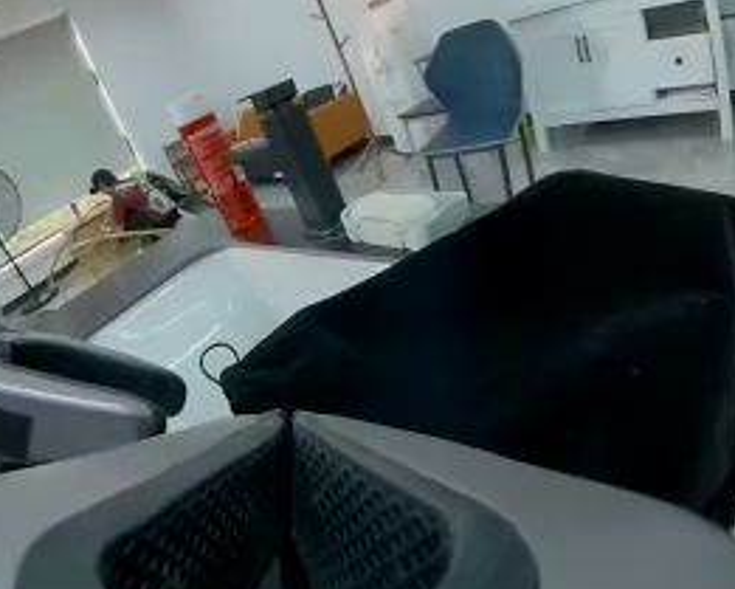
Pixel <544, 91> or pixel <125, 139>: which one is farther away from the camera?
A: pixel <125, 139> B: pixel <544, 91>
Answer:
A: pixel <125, 139>
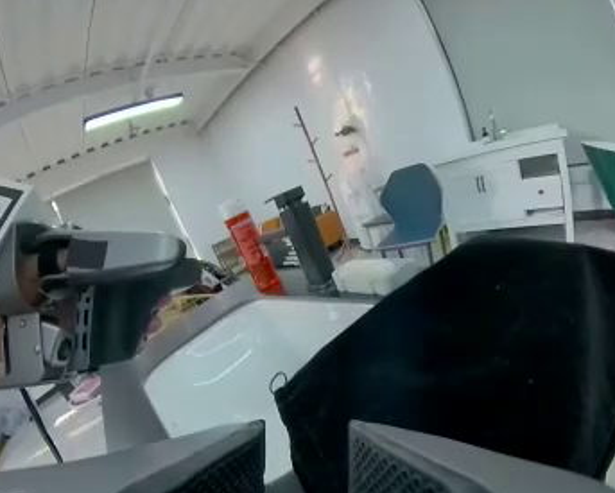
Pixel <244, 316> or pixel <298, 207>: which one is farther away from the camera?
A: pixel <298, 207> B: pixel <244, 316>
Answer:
B: pixel <244, 316>
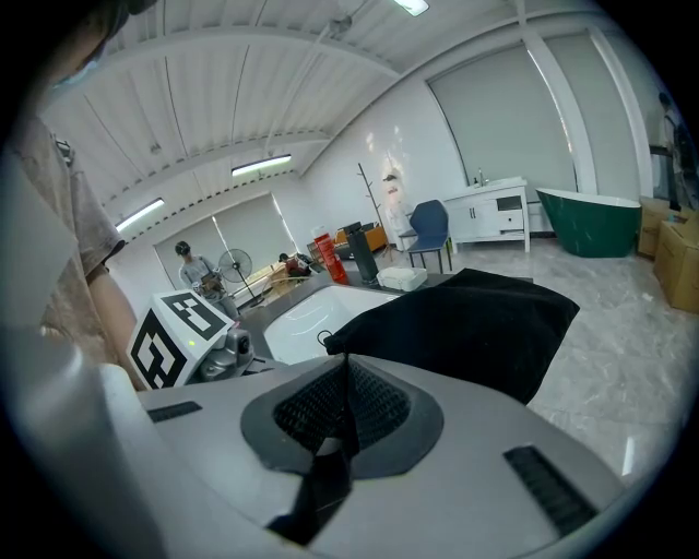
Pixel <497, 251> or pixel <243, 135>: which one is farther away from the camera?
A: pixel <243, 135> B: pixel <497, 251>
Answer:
A: pixel <243, 135>
